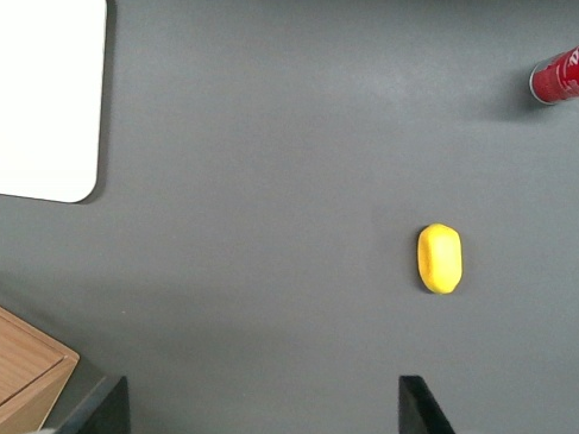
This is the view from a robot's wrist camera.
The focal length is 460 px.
Tell me how far it is between the surface at x=212, y=238 and the surface at x=31, y=200.
(A) 228 mm
(B) 120 mm
(C) 824 mm
(D) 434 mm

(A) 228 mm

What's the distance from my viewpoint to the surface at x=31, y=200?
(A) 1130 mm
(B) 277 mm
(C) 560 mm

(C) 560 mm

Along the viewing direction, how far away is the surface at x=459, y=96?
(A) 967 mm
(B) 160 mm
(C) 291 mm
(D) 531 mm

(D) 531 mm

Determine whether the surface at x=542, y=16 is located at a distance greater than 1300 mm from the camera.
(A) No
(B) Yes

(A) No

The surface at x=469, y=345 — depth?
(A) 1138 mm
(B) 566 mm

(B) 566 mm

Is the surface at x=212, y=238 less than 750 mm from the camera?
(A) Yes
(B) No

(A) Yes

The surface at x=299, y=259 is how far from the camera?
(A) 1081 mm
(B) 559 mm

(B) 559 mm

